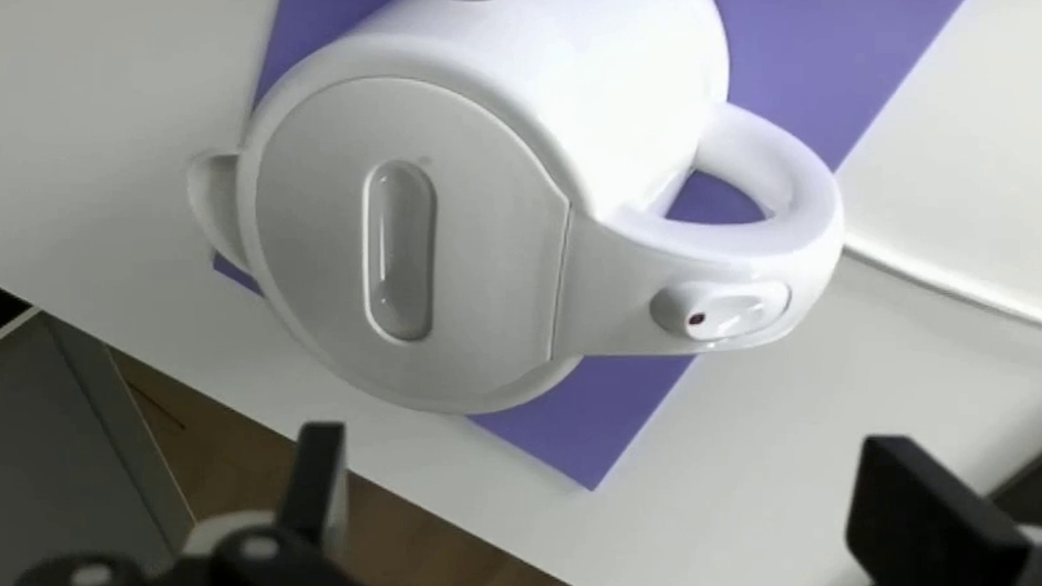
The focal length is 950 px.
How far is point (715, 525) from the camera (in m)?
0.521
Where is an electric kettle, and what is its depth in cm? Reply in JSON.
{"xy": [435, 202], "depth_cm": 26.8}
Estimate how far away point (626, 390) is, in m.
0.489
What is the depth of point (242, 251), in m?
0.312
